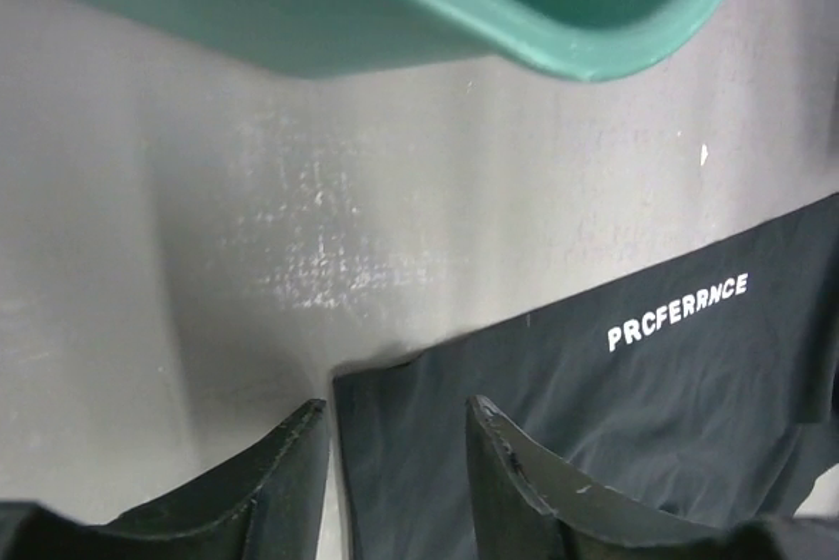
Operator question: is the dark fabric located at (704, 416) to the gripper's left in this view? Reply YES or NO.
NO
